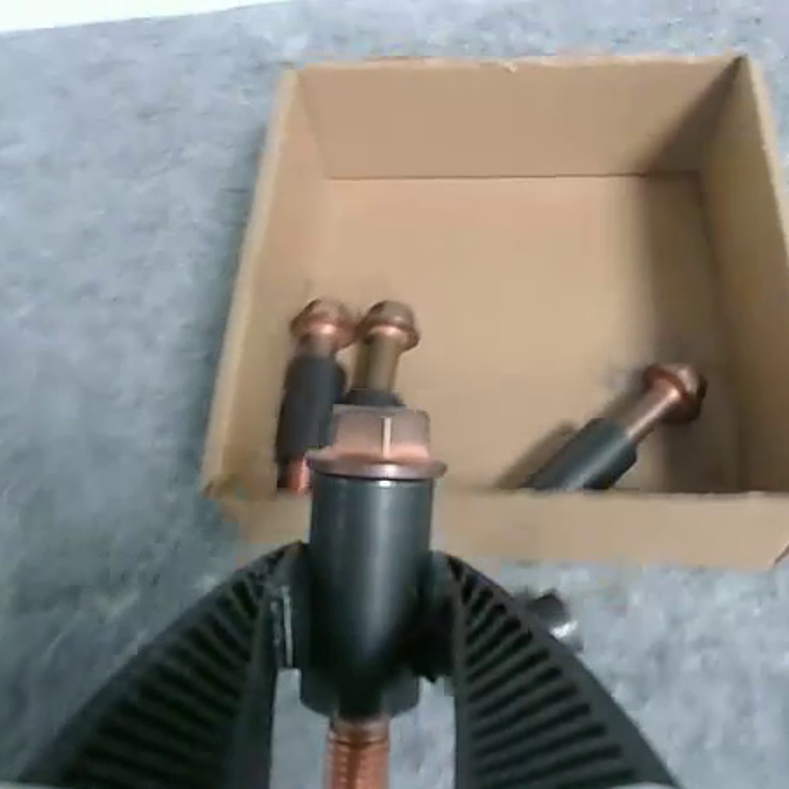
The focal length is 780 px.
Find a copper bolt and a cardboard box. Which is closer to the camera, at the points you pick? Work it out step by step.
Copper bolt: at (356, 744), depth ≈ 11.8 cm
Cardboard box: at (580, 218), depth ≈ 29.1 cm
Depths: 11.8 < 29.1
Closer to the camera: copper bolt
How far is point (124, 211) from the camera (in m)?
0.314
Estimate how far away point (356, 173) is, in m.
0.298
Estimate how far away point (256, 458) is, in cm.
22.8
